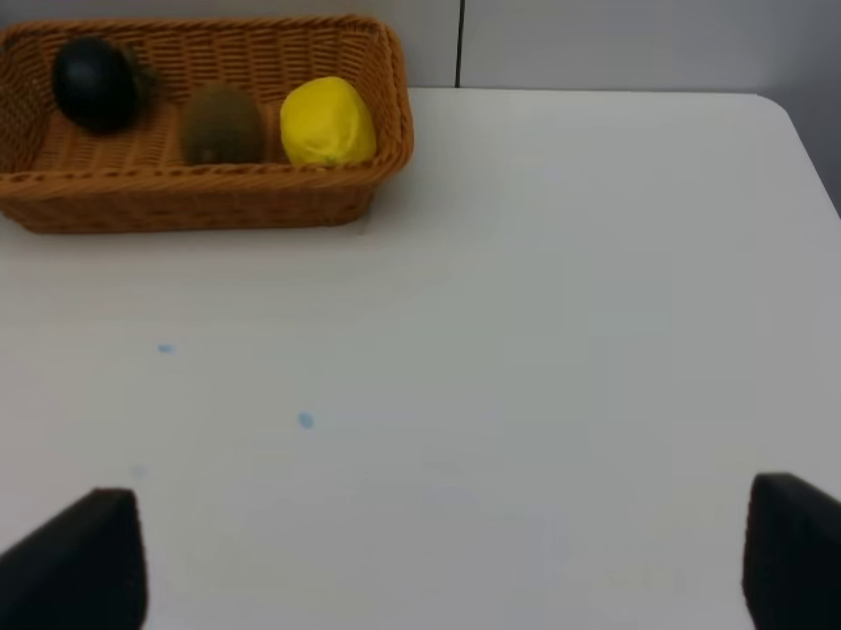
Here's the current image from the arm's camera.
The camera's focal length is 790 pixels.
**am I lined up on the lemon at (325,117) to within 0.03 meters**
No

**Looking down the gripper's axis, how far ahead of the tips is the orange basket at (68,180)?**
37.1 centimeters

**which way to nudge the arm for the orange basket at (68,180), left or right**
Left

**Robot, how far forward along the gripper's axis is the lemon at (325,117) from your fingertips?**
42.3 centimeters

